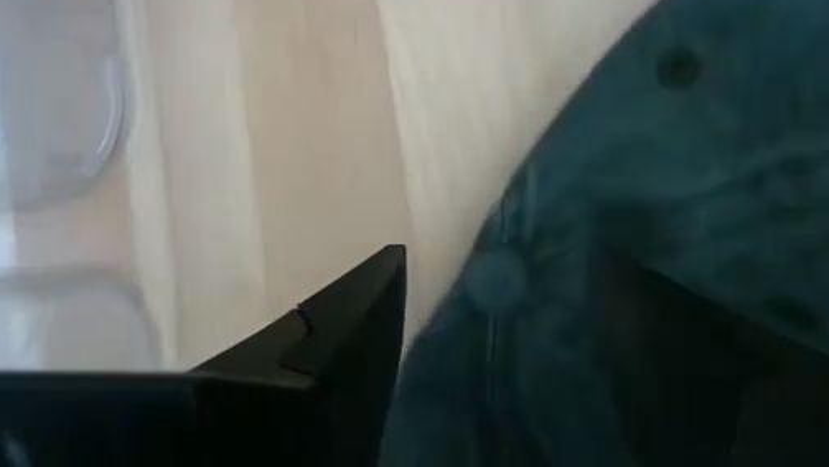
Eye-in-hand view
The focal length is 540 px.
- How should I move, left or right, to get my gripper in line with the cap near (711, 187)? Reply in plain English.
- To center on the cap near (711, 187), the arm must translate right.
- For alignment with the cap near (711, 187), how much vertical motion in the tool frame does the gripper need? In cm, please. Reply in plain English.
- For the arm to point straight at the cap near (711, 187), its up/down shift in the gripper's own frame is 1.2 cm up.
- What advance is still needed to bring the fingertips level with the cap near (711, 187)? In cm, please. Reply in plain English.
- To be level with the cap near (711, 187), the gripper must still advance 1.5 cm.
